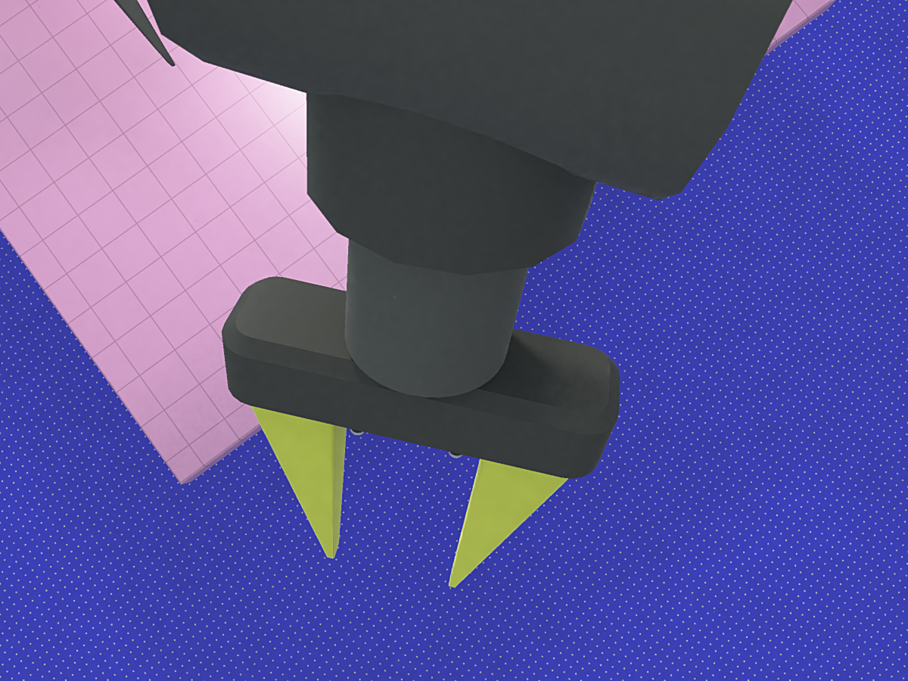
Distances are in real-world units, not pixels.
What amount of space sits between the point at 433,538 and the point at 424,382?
1.174 metres

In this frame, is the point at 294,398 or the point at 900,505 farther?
the point at 900,505

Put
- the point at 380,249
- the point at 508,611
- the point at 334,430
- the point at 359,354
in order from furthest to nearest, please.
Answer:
1. the point at 508,611
2. the point at 334,430
3. the point at 359,354
4. the point at 380,249

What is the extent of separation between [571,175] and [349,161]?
4.9 centimetres

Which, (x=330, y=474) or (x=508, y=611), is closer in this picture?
(x=330, y=474)

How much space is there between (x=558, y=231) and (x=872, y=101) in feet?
4.947

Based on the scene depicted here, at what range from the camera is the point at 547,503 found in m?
1.354

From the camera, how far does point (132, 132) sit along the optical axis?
733 mm

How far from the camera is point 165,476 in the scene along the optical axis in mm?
1355

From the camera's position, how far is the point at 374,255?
7.80 inches

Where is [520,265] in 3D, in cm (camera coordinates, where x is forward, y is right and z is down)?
(18.2, 1.6, -1.8)

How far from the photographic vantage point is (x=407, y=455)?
1360 mm

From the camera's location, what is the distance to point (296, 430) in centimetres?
27.5

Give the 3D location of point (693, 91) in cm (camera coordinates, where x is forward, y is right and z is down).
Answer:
(12.5, 3.9, -4.0)

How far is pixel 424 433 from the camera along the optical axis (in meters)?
0.248

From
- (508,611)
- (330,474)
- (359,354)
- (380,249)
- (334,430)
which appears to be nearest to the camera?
(380,249)

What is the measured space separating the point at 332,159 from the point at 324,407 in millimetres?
99

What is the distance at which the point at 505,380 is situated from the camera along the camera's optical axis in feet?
0.786

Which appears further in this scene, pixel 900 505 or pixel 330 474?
pixel 900 505

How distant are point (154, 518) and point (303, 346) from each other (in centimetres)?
124.6

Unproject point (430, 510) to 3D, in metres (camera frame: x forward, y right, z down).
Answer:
(1.352, -0.040, 0.297)

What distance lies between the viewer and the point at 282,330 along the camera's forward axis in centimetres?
24.2

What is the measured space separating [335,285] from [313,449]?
0.451m
